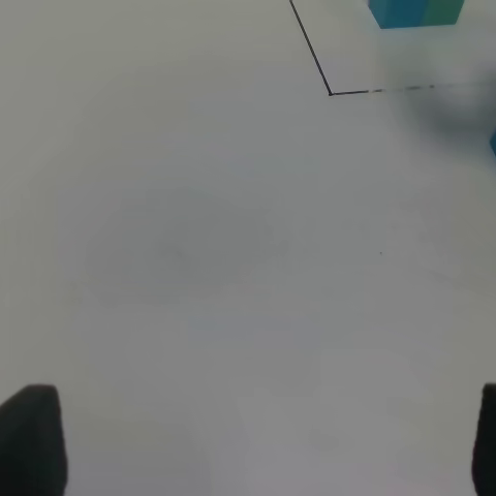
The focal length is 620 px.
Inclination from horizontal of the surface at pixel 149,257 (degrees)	0
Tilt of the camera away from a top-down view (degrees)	38
